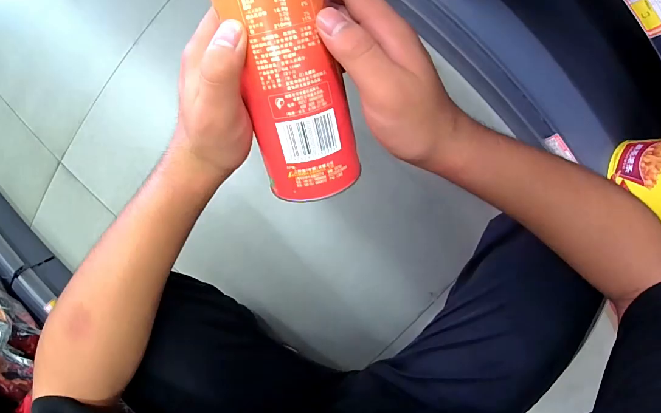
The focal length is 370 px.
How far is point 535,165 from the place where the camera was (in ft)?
0.752

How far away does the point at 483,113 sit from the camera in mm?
660

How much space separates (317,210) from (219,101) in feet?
1.659

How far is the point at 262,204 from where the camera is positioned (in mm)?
684

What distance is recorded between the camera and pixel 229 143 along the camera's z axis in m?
0.221

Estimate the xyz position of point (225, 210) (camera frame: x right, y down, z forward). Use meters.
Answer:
(-0.195, 0.007, 0.680)

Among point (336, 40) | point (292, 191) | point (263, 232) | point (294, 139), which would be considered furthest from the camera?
point (263, 232)

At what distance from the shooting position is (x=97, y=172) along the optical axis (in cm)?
65.1

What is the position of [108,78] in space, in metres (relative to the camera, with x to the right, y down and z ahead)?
(-0.442, -0.269, 0.628)

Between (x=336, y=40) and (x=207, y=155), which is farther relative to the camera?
(x=207, y=155)

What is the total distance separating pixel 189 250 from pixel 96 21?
21.31 inches

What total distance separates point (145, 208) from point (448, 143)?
0.206m

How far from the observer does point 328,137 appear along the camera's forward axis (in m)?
0.228

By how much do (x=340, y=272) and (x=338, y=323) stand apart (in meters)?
0.108

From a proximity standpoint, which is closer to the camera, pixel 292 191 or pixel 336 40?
pixel 336 40

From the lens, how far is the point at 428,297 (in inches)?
28.28

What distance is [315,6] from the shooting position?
0.190 metres

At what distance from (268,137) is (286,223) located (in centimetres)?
47.0

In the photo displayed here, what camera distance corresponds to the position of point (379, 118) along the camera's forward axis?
0.206 m

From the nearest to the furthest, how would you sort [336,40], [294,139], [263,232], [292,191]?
[336,40] → [294,139] → [292,191] → [263,232]

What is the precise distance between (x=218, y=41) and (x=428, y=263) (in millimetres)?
620

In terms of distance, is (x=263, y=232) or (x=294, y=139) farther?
(x=263, y=232)

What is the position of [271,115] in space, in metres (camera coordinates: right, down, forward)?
(-0.034, -0.055, 0.216)
